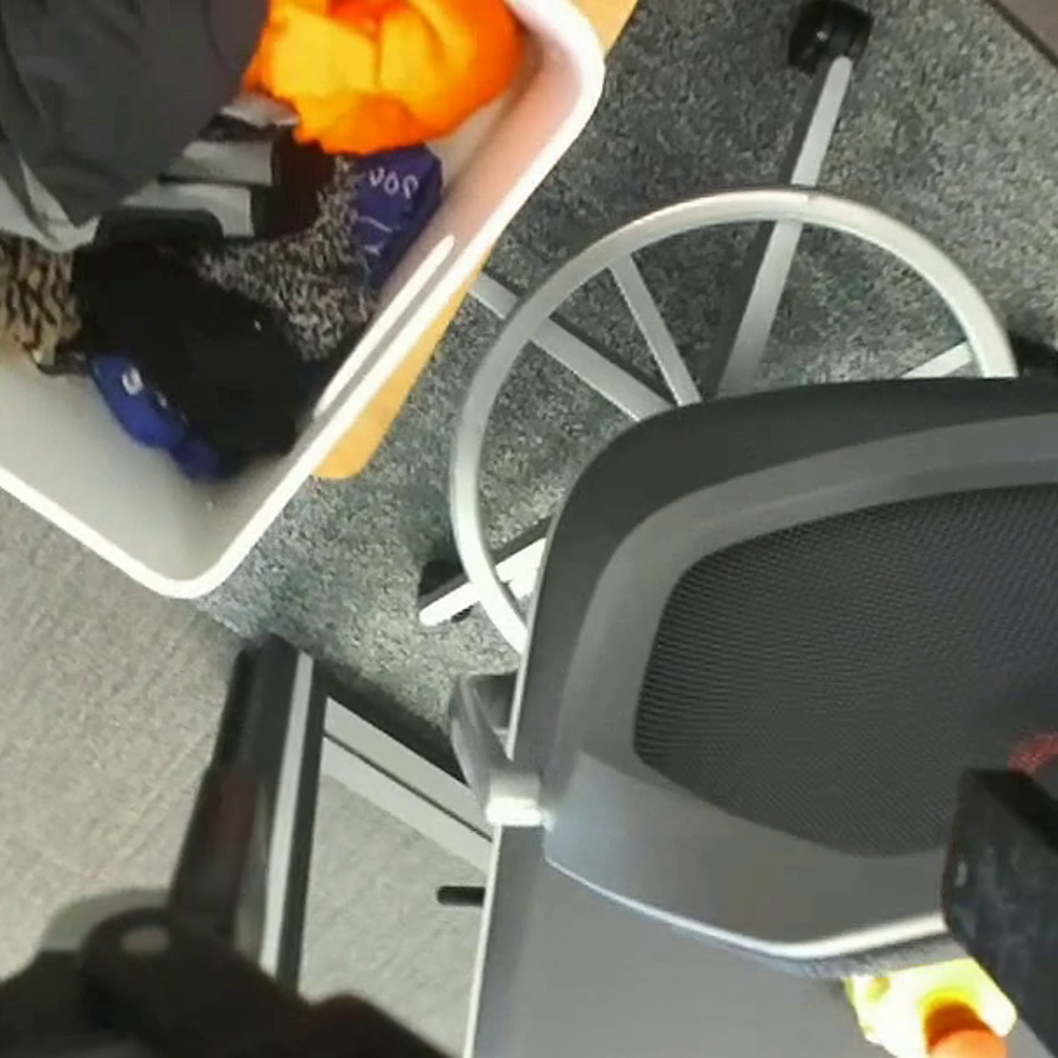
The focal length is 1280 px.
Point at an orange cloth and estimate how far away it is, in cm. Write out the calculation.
Pixel: (384, 67)
Edges: (245, 76), (512, 76)
Size in the image = 512 - 245 = 267 px
Real size ≈ 12.3 cm
Distance = focal length · real size / size in the image = 1280 · 12.3 / 267 = 59.0 cm
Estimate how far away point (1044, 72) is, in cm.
123.6
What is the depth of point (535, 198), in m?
1.309
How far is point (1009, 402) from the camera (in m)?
0.514
